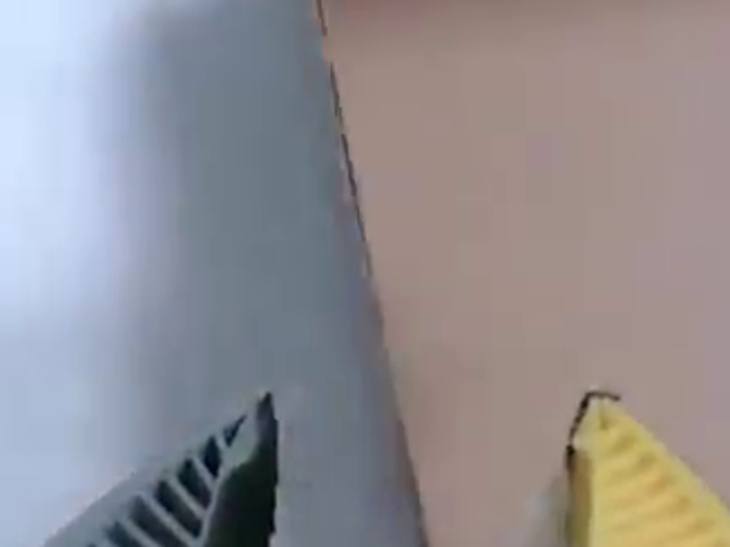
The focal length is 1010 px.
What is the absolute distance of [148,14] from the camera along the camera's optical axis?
17.2cm

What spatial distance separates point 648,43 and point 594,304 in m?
0.049

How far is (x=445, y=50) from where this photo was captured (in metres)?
0.177

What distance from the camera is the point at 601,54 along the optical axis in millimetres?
179

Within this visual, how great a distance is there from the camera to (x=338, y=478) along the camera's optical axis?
156mm

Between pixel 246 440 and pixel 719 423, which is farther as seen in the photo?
pixel 719 423

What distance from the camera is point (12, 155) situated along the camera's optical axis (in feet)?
0.540

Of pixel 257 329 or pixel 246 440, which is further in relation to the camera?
pixel 257 329

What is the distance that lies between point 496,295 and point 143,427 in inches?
2.41

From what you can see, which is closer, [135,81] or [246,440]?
[246,440]

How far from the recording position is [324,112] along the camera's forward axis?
0.171m

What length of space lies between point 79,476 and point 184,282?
0.112ft

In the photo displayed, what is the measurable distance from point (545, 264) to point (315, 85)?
4.9 centimetres

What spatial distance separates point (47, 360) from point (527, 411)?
0.077 metres

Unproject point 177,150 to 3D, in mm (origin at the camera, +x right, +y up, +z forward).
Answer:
(-31, 20, 167)

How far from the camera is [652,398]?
0.167 m

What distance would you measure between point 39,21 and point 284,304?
6.4cm

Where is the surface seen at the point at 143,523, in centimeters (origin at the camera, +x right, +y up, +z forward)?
(-2.3, -2.6, 10.5)

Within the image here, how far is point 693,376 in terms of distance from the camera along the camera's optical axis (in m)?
0.168

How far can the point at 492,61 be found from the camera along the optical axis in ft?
0.583

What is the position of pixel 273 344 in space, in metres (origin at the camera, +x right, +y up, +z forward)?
(-0.015, -0.011, 0.161)
